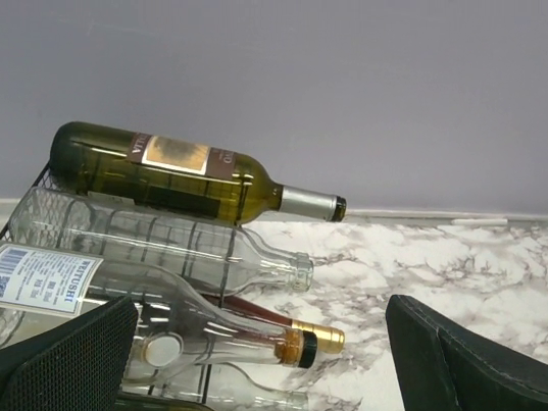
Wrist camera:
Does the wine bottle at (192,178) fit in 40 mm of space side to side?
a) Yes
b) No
b
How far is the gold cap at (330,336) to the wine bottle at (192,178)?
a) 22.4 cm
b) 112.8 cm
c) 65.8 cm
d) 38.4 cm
a
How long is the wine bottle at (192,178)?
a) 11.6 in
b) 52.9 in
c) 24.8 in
a
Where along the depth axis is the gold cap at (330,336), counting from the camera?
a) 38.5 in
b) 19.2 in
b
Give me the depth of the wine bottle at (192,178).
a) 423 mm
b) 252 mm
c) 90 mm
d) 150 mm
a
